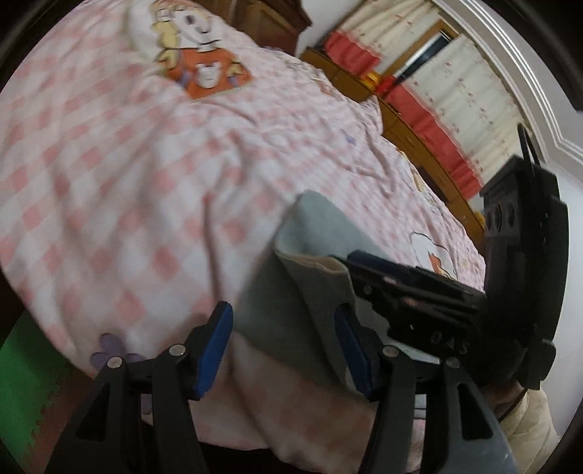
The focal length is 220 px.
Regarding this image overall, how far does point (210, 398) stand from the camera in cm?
10.9

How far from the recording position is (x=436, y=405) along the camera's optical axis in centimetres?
5.0

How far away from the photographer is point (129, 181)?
122 mm

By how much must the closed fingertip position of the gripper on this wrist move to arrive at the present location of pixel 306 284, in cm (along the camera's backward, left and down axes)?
(-1.1, -1.6, -1.2)

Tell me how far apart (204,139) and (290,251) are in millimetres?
122

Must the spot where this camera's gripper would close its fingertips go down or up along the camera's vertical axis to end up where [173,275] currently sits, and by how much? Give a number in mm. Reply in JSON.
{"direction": "up", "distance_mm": 19}

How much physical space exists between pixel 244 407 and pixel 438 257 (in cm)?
57.8

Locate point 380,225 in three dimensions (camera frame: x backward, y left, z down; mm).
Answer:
(-359, -170, -41)

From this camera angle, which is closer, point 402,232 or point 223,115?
point 223,115

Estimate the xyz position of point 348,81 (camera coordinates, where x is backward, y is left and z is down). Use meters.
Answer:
(-1.678, -0.646, -1.653)

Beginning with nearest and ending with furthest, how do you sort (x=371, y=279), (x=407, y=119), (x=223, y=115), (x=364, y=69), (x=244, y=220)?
1. (x=371, y=279)
2. (x=244, y=220)
3. (x=223, y=115)
4. (x=364, y=69)
5. (x=407, y=119)

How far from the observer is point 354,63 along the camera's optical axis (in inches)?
62.13

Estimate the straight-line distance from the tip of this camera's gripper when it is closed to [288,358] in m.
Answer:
0.04

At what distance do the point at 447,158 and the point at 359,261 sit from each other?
2911mm

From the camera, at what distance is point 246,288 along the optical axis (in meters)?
0.14

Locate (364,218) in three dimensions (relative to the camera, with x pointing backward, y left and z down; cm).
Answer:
(-32.4, -12.5, -4.7)

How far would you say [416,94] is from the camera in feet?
5.74

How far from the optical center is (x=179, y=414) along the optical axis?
45mm

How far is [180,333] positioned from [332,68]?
96.26 inches

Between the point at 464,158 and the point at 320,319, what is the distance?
3.12 metres

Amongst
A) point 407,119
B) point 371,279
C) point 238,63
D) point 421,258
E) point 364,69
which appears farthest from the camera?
point 407,119

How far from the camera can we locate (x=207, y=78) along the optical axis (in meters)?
0.21

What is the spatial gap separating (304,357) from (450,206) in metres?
2.79

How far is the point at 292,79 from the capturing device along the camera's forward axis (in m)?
0.47

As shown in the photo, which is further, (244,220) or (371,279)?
(244,220)

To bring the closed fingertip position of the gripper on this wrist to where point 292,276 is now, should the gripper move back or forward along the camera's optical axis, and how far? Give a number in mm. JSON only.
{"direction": "forward", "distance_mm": 22}
